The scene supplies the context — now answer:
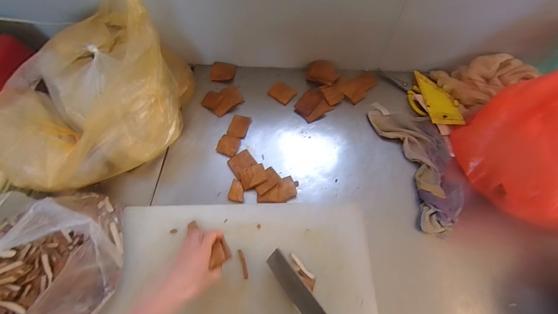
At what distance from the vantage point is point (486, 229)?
0.588m

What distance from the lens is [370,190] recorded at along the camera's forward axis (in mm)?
584

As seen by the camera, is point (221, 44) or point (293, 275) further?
point (221, 44)

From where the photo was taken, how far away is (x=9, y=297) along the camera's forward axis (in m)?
0.410

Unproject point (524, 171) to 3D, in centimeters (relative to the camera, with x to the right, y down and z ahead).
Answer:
(44.7, 2.7, 46.0)

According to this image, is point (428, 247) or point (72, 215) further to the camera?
point (428, 247)

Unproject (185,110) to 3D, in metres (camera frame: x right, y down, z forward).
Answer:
(-0.248, -0.122, 0.668)

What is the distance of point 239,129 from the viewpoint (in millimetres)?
668

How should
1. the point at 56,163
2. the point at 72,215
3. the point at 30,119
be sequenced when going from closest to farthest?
the point at 72,215 → the point at 56,163 → the point at 30,119

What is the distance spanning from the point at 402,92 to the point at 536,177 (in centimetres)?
34.3

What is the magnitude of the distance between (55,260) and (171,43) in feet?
1.808

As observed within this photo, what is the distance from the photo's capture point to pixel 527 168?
45.6 cm

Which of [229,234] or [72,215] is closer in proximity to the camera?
[72,215]

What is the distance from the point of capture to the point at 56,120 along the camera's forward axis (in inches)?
22.89

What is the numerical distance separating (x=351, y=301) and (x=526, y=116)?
476mm

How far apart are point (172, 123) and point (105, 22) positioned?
28.3 centimetres

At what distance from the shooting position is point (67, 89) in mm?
523

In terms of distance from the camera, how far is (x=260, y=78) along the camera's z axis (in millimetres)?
738

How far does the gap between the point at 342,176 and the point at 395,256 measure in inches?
7.88

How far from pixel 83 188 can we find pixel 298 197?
51.1 cm

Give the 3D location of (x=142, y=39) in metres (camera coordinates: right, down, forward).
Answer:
(-0.268, -0.230, 0.495)

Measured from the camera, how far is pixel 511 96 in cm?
50.7

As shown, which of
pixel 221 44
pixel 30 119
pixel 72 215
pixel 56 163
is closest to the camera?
pixel 72 215
